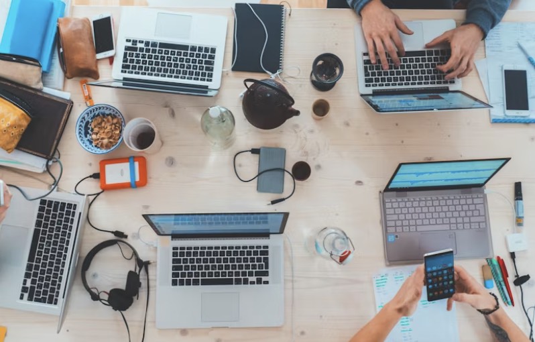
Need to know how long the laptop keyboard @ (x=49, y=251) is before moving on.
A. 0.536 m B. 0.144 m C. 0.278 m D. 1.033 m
C.

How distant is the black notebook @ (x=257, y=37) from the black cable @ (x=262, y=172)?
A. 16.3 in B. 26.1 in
A.

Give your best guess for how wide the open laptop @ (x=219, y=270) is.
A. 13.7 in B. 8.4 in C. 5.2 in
A.

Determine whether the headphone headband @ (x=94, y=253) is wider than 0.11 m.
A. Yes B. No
A.

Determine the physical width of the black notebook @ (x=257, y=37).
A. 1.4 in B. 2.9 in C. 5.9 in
C.

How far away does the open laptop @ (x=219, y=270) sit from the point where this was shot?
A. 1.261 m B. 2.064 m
A.

